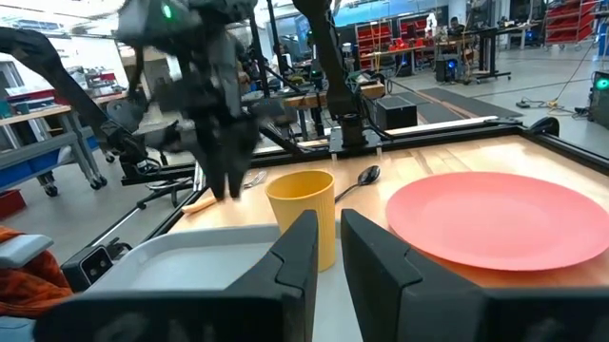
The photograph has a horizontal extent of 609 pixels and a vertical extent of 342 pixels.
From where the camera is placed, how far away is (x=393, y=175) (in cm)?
62.1

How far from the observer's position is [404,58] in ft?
18.927

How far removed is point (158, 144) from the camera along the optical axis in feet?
1.225

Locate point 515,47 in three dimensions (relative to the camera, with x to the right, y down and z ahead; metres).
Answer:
(4.011, -2.327, 5.751)

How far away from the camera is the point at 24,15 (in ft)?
14.687

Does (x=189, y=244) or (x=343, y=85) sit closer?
(x=189, y=244)

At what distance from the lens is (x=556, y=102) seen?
12.825 feet

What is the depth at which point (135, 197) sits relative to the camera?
3.463 m

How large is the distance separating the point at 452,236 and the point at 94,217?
11.802 ft

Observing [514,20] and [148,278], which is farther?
[514,20]

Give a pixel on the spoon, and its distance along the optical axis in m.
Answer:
(362,178), 0.614 m

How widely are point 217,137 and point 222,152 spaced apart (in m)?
0.019

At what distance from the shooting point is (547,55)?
568.6 centimetres

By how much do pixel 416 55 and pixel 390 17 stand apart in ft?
2.955

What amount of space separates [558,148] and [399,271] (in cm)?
69.7

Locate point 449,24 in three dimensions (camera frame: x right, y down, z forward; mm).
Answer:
(2546, -2561, 5315)

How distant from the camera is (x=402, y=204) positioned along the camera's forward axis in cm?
48.8

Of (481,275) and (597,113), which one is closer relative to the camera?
(481,275)
